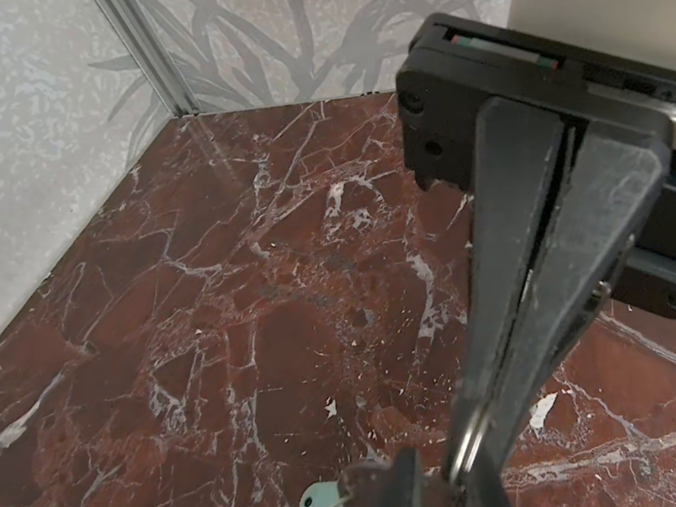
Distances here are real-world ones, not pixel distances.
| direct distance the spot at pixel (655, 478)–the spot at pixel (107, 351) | 18.8 inches |
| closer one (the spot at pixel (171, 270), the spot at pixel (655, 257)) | The spot at pixel (655, 257) |
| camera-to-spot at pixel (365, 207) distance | 21.5 inches |
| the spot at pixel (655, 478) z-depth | 11.7 inches |
